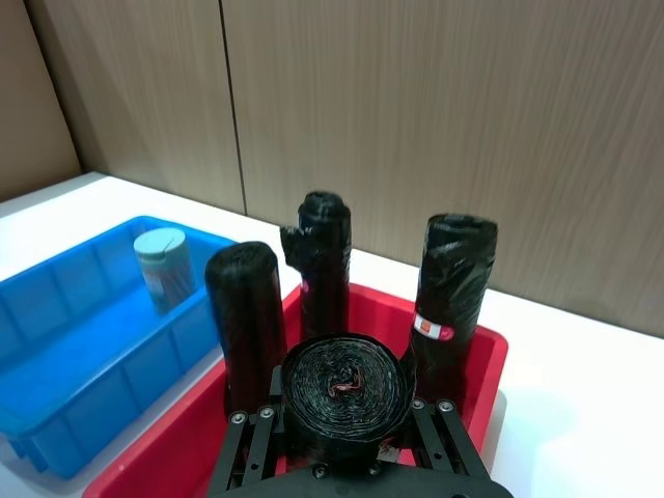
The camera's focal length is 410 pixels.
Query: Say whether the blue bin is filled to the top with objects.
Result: No, the blue bin is mostly empty.
Query: How distant is the red tray at x=472, y=354 from the tall black roll at x=342, y=394 in metres? Digits only.
Result: 0.212
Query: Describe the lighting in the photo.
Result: The scene is brightly lit, with the white tabletop looking washed out in places.
Query: Distance to the red tray at x=472, y=354 exceeds distance to the surface at x=190, y=453 by how much in metres? Digits only.
Result: 0.049
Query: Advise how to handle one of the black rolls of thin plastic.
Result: Grip it gently but firmly around its middle, so the thin plastic doesn't tear or unroll.
Query: For this image, determine the depth of the tall black roll at x=342, y=394. Use metres. Digits only.
Result: 0.133
Query: Depth reading at the surface at x=246, y=93 in metres? Digits only.
Result: 0.520
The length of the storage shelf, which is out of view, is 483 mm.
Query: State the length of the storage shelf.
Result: The storage shelf is 483 mm long.
